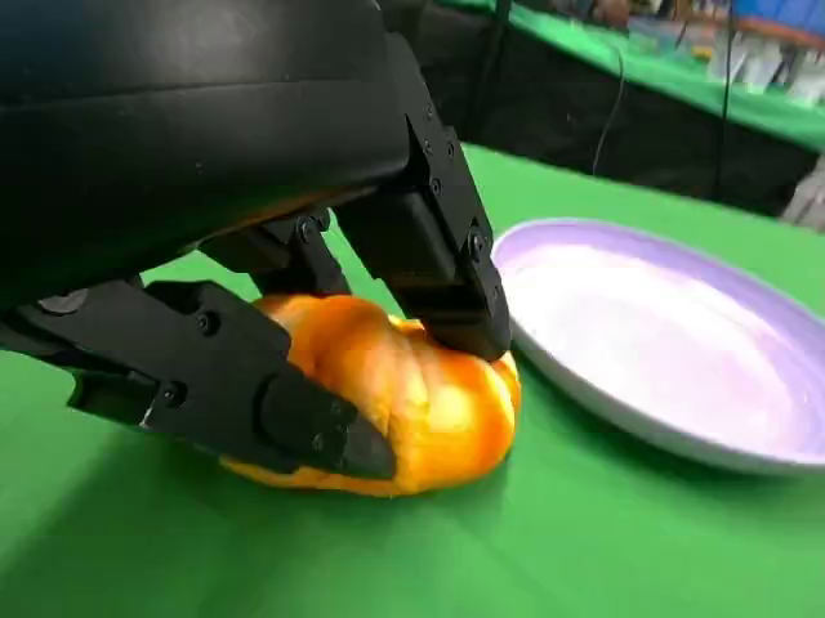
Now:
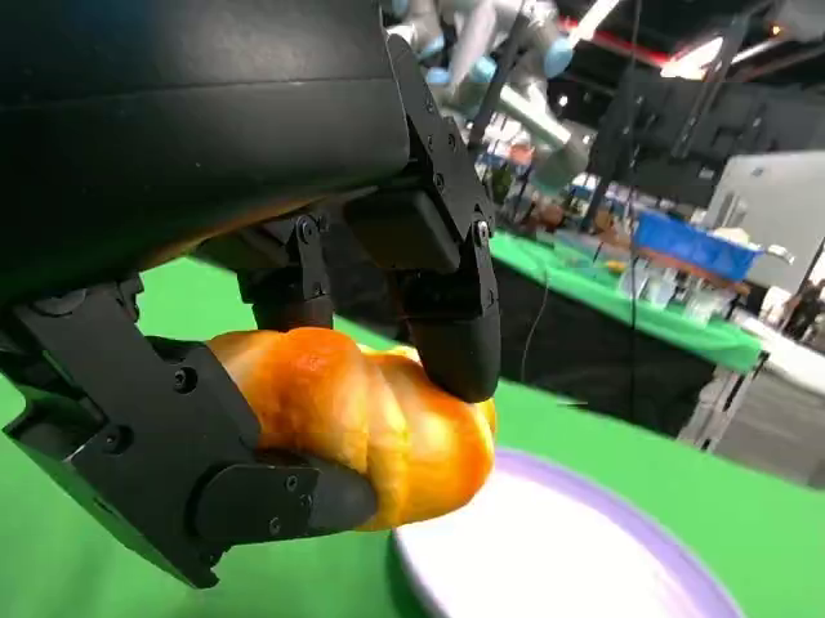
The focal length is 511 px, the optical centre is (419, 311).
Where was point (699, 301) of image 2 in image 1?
[807, 79]
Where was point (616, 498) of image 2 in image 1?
[719, 262]
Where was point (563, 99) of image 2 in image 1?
out of view
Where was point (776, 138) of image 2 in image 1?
out of view
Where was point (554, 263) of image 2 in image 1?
[631, 50]
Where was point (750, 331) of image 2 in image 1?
out of view
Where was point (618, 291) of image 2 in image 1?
[708, 76]
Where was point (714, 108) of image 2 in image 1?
out of view
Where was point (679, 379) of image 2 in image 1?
[773, 175]
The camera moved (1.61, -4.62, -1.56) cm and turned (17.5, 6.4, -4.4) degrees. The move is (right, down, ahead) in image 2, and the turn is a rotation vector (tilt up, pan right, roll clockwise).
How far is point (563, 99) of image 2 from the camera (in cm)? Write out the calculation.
In image 1: out of view, so can't triangulate
Depth: about 537.4 cm
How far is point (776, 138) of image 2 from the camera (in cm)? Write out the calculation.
In image 1: out of view, so can't triangulate
Depth: about 196.4 cm
